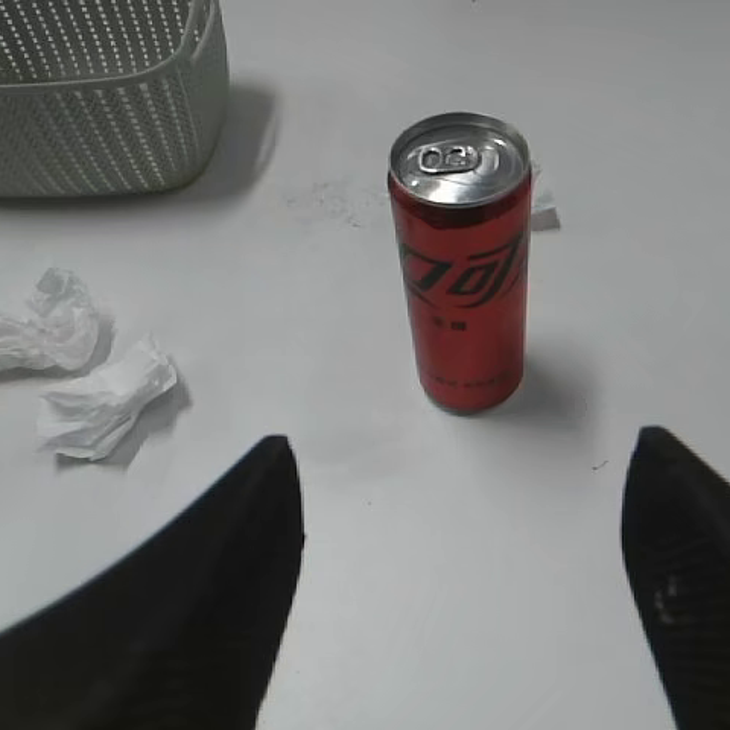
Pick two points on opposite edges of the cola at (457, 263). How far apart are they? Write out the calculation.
Physical size ≈ 5.2 cm
Opposite edges: (400, 263), (526, 263)
Size in pixels = 526 - 400 = 126 px
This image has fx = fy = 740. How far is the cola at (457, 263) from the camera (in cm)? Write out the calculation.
Depth = focal length × physical size / size in pixels = 740 × 5.2 / 126 = 30.5 cm
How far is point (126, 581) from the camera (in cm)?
7.8
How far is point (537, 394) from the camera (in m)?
0.387
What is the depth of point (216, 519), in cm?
9.1
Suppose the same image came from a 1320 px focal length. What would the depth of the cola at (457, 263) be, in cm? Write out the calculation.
Depth = focal length × physical size / size in pixels = 1320 × 5.2 / 126 = 54.5 cm
